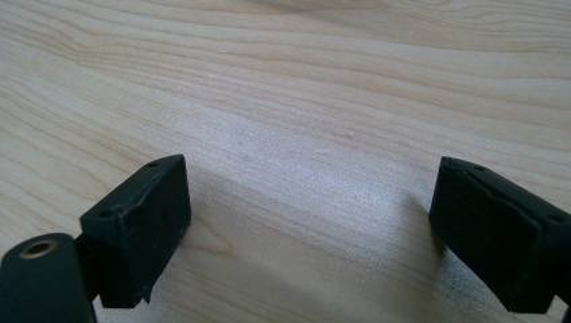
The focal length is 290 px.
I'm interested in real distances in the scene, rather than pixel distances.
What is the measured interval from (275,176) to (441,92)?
80mm

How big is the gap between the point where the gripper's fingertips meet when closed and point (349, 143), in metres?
0.021

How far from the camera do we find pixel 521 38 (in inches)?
5.47

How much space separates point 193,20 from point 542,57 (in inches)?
6.50

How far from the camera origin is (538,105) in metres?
0.121

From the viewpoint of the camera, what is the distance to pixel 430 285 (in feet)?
0.295

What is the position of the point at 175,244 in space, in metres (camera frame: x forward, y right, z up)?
(0.080, -0.030, -0.023)

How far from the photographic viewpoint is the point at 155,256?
0.071 m

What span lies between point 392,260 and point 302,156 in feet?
0.153

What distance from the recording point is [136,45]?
137 millimetres

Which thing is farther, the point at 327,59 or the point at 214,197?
the point at 327,59

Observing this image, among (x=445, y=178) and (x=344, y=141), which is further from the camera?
(x=344, y=141)

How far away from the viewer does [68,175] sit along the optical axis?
107 millimetres

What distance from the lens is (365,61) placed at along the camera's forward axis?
0.132 meters

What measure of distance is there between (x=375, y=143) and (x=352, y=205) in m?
0.027

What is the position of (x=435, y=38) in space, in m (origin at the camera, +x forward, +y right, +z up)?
(0.138, 0.072, 0.059)

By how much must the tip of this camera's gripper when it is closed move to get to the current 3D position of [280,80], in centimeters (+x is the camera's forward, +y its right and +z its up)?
(1.5, -1.1, 4.2)

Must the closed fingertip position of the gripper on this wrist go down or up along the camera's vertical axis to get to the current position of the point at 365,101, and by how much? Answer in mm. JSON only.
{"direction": "up", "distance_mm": 31}

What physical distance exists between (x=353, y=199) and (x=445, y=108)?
0.189 feet

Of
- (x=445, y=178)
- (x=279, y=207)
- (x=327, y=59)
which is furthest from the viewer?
(x=327, y=59)

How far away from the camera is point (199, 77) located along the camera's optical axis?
5.04 inches

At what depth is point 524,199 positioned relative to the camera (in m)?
0.062

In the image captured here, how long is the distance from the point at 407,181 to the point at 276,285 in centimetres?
5.8

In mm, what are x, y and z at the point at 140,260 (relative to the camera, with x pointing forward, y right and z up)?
(64, -32, -22)

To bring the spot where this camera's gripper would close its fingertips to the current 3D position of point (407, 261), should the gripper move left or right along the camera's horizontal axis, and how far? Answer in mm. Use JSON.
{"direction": "right", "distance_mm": 30}

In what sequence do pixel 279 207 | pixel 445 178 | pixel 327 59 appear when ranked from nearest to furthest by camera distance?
pixel 445 178
pixel 279 207
pixel 327 59

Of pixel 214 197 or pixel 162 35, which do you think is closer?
pixel 214 197
